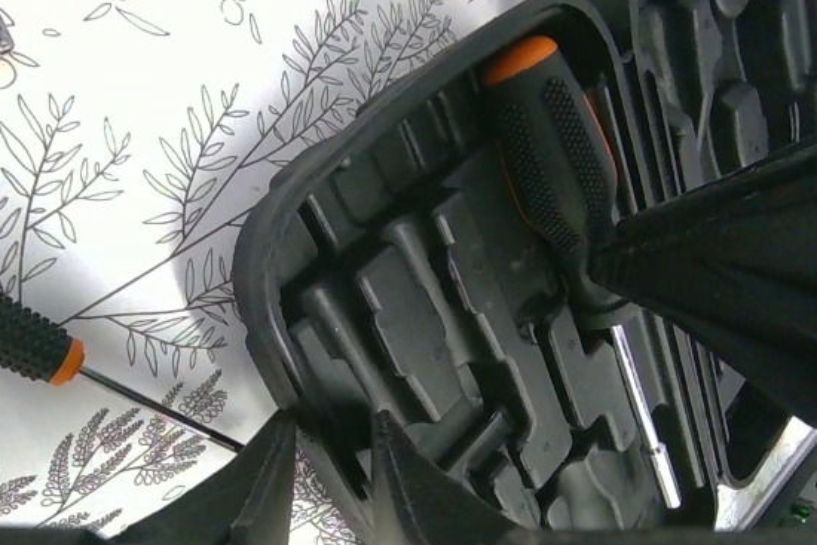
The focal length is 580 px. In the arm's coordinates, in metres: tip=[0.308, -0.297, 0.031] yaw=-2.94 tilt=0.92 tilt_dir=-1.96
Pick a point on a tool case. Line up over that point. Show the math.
Tool case: pixel (395, 284)
Where the gripper would land: (330, 420)
Error right in the picture ≈ 0.015 m
Error up in the picture ≈ 0.035 m
Picture right, in the arm's axes = (cos(yaw), sin(yaw)) = (cos(-2.94), sin(-2.94)) = (-0.980, -0.200)
Picture up, in the arm's axes = (-sin(yaw), cos(yaw)) = (0.200, -0.980)
Move = error right × picture right + error up × picture up = 0.015 × (-0.980, -0.200) + 0.035 × (0.200, -0.980) = (-0.008, -0.037) m
New position = tip + move = (0.308, -0.297) + (-0.008, -0.037) = (0.300, -0.334) m
Distance to move = √((-0.008)² + (-0.037)²) = 0.038 m
Lined up before the move (within 0.02 m)? 0.038 ≥ 0.02, so no
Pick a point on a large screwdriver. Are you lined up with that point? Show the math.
Large screwdriver: pixel (547, 132)
Where the gripper would land: (330, 420)
Error right in the picture ≈ 0.067 m
Error up in the picture ≈ 0.076 m
Picture right, in the arm's axes = (cos(yaw), sin(yaw)) = (cos(-2.94), sin(-2.94)) = (-0.980, -0.200)
Picture up, in the arm's axes = (-sin(yaw), cos(yaw)) = (0.200, -0.980)
Move = error right × picture right + error up × picture up = 0.067 × (-0.980, -0.200) + 0.076 × (0.200, -0.980) = (-0.050, -0.088) m
New position = tip + move = (0.308, -0.297) + (-0.050, -0.088) = (0.258, -0.385) m
Distance to move = √((-0.050)² + (-0.088)²) = 0.101 m
Lined up (within 0.02 m)? 0.101 ≥ 0.02, so no
